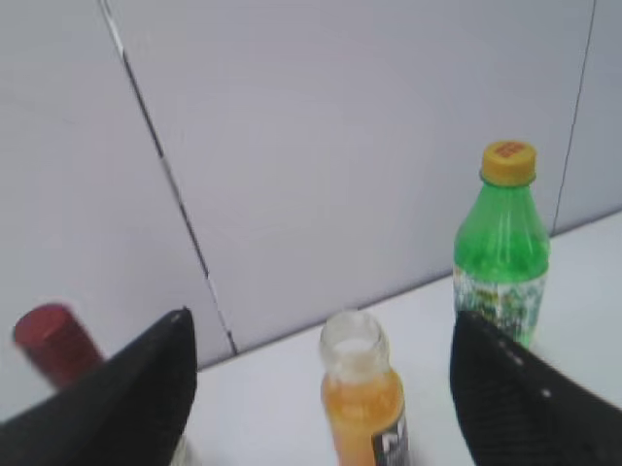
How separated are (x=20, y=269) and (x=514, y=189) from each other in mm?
377

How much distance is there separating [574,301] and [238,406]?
365 millimetres

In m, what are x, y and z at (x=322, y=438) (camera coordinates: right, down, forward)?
(0.007, 0.193, 0.422)

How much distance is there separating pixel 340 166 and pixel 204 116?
0.133 meters

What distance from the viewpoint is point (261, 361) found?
1.626ft

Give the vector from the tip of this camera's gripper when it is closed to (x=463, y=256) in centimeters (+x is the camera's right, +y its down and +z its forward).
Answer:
(11.0, -0.4, 24.0)

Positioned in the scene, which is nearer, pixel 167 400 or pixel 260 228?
pixel 167 400

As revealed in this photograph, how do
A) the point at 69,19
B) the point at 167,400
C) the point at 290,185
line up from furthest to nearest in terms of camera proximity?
the point at 290,185
the point at 69,19
the point at 167,400

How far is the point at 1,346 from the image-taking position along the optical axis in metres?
0.416

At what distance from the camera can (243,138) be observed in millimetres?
391

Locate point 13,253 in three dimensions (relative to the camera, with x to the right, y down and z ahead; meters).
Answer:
(-0.234, 0.027, 0.375)

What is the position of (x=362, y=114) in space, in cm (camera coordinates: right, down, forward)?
(4.3, -9.3, 41.9)

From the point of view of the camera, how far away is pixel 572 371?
443 mm

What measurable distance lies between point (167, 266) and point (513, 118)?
1.202ft

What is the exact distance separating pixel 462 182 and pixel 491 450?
0.436 m

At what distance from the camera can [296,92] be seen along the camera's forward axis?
38.6 cm

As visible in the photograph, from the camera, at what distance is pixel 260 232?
17.63 inches

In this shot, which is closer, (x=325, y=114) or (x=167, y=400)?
(x=167, y=400)

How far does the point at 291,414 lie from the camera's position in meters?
0.444

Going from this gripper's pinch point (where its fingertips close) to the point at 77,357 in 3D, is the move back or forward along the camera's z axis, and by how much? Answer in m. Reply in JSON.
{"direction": "forward", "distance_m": 0.123}

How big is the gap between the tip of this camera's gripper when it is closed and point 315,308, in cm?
41.3

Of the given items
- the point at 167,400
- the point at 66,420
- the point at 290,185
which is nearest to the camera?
the point at 66,420

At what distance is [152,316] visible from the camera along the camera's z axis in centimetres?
45.4

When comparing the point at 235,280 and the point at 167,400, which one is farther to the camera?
the point at 235,280

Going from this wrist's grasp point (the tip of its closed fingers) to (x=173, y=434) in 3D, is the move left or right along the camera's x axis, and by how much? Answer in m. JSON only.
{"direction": "left", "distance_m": 0.033}

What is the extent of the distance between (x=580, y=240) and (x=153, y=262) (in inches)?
19.80

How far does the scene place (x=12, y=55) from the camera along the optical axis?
12.12 inches
